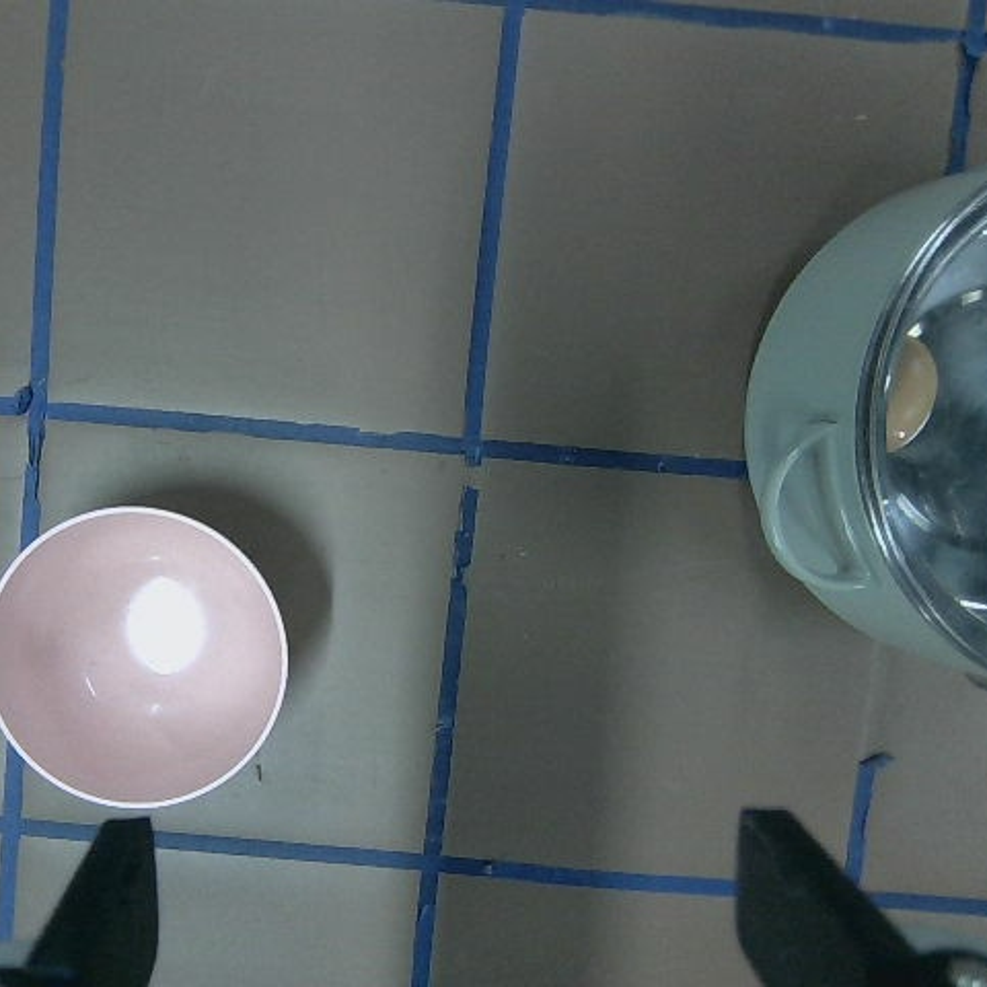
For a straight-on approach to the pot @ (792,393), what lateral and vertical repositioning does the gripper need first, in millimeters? 183 mm right, 73 mm up
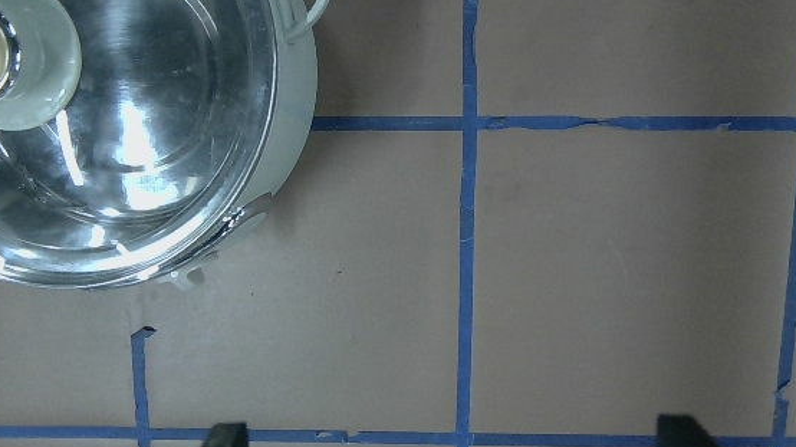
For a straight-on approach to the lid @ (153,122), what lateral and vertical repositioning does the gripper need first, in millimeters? 154 mm left, 73 mm up
